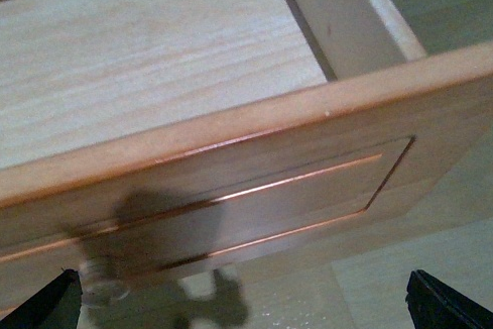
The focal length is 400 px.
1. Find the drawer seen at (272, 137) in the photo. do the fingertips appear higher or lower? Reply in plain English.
In the photo, the fingertips appear lower than the drawer seen at (272, 137).
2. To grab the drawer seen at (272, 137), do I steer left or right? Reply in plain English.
The answer is right.
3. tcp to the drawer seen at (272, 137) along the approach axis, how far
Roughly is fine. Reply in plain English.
About 3 cm.
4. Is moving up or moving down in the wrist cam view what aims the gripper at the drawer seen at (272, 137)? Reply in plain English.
Up, in its own frame.
